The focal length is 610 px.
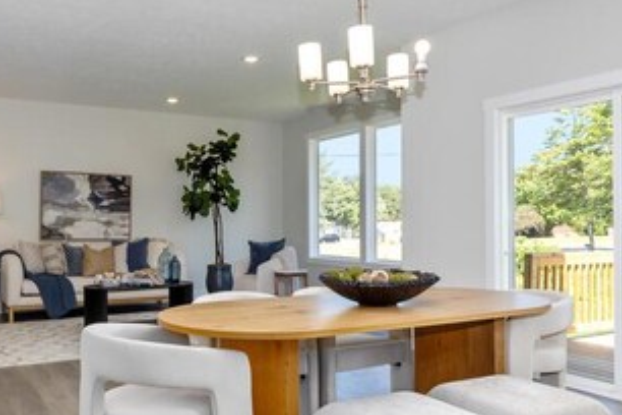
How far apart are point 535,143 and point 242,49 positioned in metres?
2.44

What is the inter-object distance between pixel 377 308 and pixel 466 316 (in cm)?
35

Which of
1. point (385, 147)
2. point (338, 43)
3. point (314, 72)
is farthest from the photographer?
point (385, 147)

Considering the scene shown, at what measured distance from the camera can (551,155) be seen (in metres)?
4.36

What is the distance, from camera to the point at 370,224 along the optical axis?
715cm

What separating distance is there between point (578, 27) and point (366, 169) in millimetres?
3339

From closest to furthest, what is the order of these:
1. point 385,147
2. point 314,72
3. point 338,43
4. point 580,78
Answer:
point 314,72 < point 580,78 < point 338,43 < point 385,147

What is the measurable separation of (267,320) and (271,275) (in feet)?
14.1

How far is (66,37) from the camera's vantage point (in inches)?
184

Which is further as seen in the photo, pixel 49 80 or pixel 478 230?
pixel 49 80

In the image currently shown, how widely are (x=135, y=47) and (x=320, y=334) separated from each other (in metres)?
3.84

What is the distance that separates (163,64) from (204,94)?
1297 millimetres

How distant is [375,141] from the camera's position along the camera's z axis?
7.17m

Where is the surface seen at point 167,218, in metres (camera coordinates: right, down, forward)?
(-1.94, 0.15, 7.93)

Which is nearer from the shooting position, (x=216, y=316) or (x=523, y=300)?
(x=216, y=316)

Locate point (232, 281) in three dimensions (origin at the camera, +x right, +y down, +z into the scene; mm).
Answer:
(-965, 895, 7215)

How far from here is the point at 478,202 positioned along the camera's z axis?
15.3 feet

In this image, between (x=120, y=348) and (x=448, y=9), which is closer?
(x=120, y=348)

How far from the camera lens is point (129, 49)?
5.09m

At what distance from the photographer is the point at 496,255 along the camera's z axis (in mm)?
4540

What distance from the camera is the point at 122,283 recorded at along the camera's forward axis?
236 inches

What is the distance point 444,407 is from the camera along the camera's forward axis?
2.05 metres

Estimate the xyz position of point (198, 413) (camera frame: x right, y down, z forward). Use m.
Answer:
(-0.38, 0.69, 1.97)
